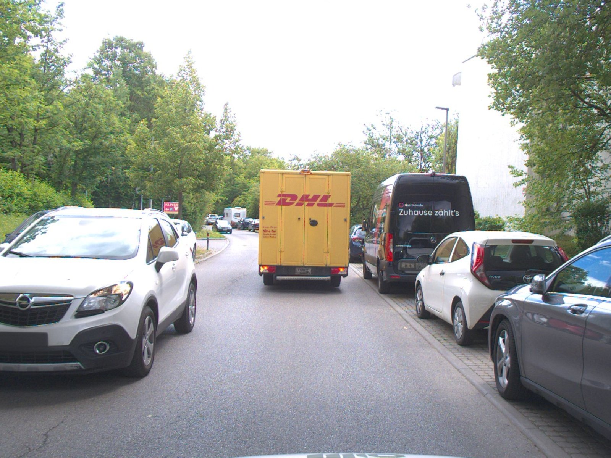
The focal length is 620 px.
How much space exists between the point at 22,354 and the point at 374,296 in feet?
28.7

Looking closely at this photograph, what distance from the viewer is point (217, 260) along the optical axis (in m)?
24.8

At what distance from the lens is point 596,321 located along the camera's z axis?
13.0 ft

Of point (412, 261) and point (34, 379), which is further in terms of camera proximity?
point (412, 261)

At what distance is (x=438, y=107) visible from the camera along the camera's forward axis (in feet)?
83.0

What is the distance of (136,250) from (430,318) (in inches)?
195

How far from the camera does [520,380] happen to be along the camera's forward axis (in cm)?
525

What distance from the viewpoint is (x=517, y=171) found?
18.8 metres

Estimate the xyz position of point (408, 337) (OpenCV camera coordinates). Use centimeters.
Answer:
(146, 147, 873)

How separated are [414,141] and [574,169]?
142 ft

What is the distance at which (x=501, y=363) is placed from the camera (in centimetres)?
599

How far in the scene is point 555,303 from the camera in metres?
4.62

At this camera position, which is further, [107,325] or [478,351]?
[478,351]

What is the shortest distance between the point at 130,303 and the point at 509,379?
364 cm

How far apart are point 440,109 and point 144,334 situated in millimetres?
21360

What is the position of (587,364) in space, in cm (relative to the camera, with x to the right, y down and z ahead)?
(190, 87, 411)

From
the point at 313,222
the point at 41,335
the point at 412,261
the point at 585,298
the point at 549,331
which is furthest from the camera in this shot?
the point at 313,222

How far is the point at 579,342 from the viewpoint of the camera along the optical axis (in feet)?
13.7

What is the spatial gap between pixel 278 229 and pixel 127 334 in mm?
8064

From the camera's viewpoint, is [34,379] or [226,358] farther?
[226,358]

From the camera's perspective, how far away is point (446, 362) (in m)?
7.13

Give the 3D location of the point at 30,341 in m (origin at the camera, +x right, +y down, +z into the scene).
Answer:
(-2.47, 0.96, 5.62)

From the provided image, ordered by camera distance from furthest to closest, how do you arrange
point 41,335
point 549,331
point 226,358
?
point 226,358, point 41,335, point 549,331
